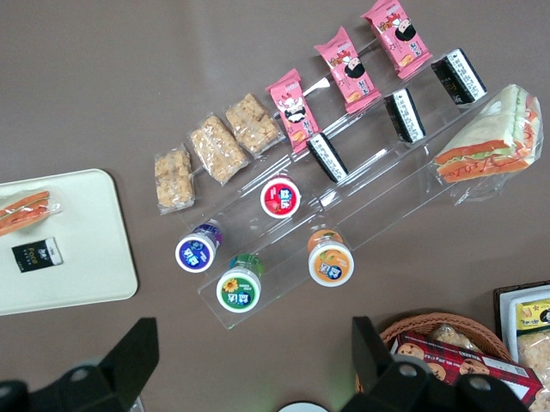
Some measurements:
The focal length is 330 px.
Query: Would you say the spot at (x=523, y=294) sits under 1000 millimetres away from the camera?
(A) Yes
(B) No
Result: A
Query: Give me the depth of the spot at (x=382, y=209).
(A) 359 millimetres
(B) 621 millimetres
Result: B
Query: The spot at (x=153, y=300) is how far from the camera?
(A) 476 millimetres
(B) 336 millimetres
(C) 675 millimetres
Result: C
